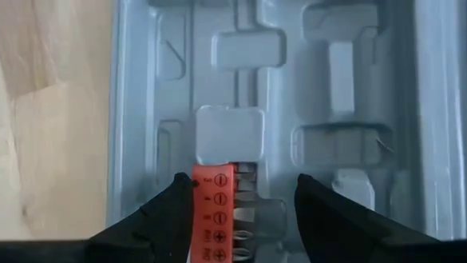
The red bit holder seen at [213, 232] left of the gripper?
yep
